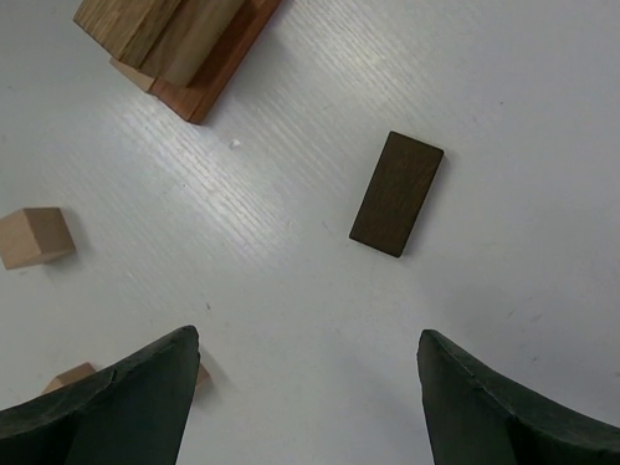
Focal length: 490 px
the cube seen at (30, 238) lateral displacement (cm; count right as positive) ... -17
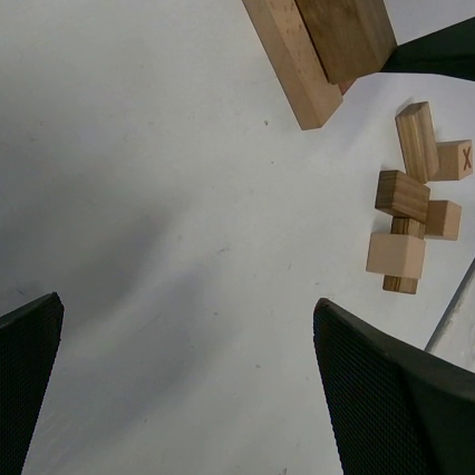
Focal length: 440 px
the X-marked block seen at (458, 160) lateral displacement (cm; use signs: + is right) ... 22
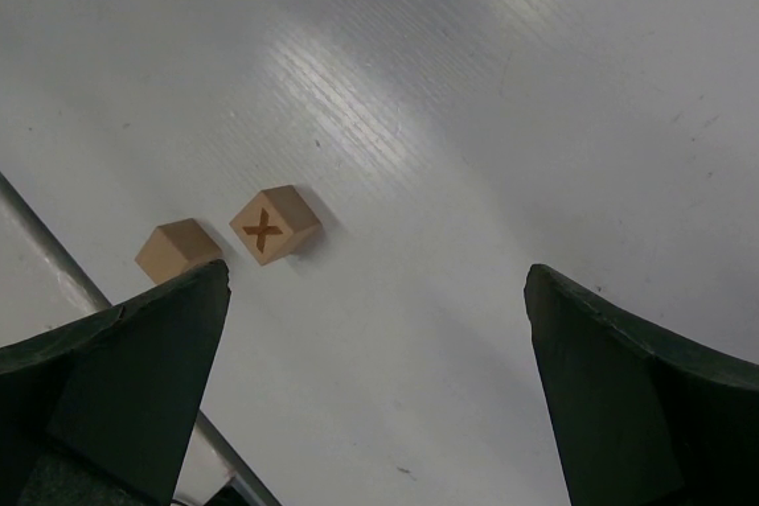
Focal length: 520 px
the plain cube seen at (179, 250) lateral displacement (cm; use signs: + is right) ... -12
